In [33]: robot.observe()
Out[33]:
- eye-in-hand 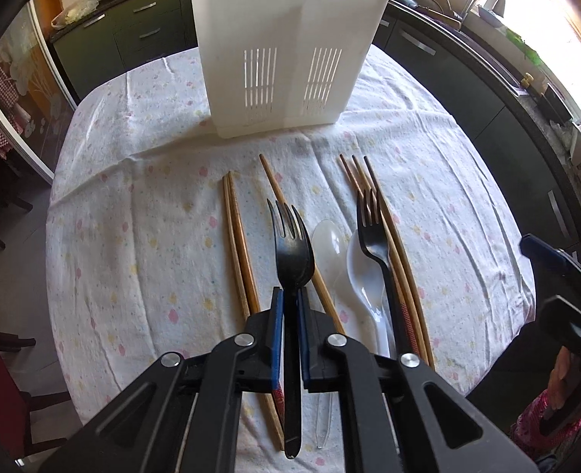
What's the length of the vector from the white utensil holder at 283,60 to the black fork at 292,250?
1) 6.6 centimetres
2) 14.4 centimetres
2)
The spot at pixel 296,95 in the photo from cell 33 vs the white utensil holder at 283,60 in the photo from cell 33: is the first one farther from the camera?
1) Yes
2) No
1)
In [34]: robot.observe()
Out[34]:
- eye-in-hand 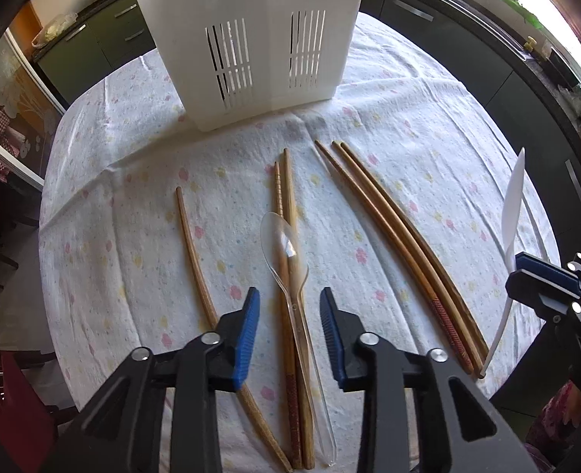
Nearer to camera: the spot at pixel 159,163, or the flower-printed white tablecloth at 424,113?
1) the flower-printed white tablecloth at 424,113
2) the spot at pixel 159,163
2)
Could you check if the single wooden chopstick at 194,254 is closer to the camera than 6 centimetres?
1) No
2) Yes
1)
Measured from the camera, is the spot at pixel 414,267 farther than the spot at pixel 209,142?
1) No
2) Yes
1)
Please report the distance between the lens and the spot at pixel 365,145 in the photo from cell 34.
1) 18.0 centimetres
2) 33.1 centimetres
1)
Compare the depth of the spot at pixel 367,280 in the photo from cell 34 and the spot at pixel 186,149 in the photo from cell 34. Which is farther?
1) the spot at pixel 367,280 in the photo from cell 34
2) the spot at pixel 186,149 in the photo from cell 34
2)
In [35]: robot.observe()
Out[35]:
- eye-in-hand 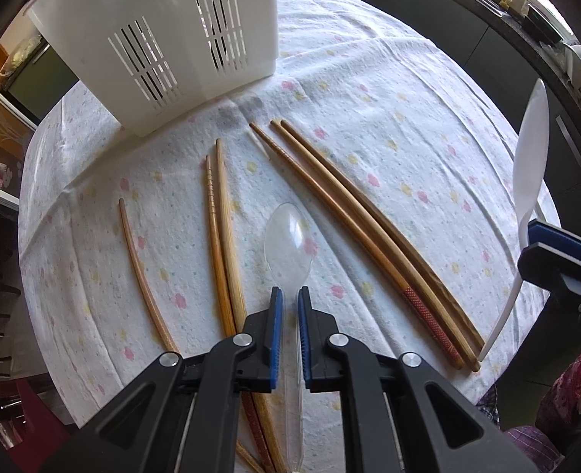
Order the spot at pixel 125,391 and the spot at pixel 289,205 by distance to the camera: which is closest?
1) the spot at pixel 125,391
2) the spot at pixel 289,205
1)
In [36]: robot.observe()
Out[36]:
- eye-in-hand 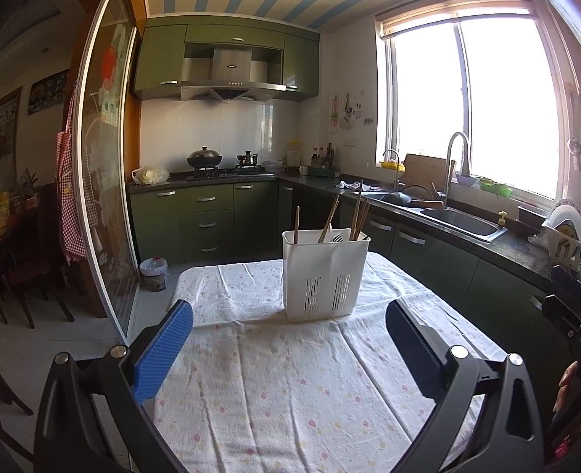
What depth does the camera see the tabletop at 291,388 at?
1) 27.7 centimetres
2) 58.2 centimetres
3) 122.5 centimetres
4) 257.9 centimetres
1)
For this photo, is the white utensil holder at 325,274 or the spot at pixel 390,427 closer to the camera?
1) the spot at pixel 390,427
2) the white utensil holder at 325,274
1)
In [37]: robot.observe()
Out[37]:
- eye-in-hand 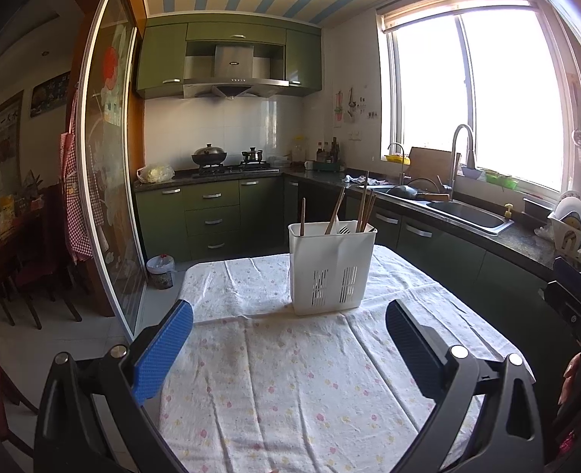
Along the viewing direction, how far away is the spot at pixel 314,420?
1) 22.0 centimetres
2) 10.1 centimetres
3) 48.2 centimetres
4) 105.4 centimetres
1)
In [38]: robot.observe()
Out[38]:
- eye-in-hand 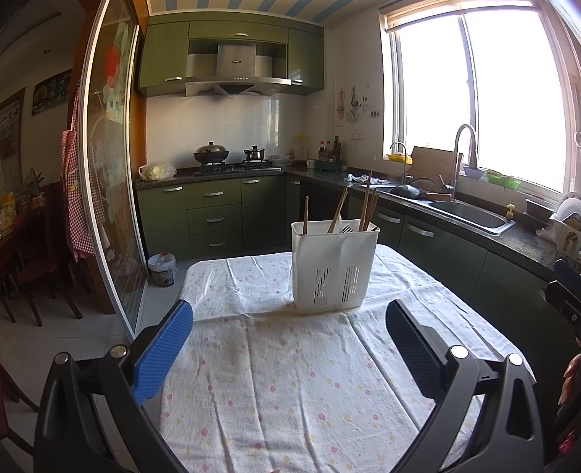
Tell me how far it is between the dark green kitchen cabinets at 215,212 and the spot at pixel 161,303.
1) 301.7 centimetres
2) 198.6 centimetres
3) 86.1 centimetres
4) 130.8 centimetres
3)
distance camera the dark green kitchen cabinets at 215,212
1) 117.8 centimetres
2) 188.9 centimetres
2)
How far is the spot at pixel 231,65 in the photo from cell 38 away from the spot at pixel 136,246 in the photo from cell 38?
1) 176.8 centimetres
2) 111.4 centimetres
1)
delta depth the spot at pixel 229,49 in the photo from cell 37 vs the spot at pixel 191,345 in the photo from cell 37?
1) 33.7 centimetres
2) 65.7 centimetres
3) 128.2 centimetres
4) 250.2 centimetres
3)
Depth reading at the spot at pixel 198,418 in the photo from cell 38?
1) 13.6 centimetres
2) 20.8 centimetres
2)
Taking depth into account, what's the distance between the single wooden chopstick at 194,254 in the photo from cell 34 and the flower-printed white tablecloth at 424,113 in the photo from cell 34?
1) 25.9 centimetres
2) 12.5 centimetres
1)
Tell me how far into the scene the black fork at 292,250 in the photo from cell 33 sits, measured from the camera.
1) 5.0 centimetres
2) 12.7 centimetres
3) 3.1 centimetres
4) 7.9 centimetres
2)
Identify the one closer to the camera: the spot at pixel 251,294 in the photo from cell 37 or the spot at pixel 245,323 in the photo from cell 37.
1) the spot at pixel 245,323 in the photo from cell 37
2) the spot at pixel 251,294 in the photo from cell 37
1)
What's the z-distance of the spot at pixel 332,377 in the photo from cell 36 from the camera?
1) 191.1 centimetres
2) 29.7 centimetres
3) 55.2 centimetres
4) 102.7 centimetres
2)
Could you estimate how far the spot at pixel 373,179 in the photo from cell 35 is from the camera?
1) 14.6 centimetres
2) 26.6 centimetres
1)
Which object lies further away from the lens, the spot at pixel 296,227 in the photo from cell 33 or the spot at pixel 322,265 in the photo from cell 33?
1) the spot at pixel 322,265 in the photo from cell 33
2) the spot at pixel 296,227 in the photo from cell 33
1)
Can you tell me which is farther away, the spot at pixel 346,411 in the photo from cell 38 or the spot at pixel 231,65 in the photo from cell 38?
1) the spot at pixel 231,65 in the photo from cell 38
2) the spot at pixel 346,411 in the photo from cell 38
1)
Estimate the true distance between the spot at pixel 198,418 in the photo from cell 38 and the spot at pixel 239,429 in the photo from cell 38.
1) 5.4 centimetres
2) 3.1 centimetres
1)
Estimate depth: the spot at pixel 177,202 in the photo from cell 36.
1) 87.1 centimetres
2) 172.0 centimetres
2)
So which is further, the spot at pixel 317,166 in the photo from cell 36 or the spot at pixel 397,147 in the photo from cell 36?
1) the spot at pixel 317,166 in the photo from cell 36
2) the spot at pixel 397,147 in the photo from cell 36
1)
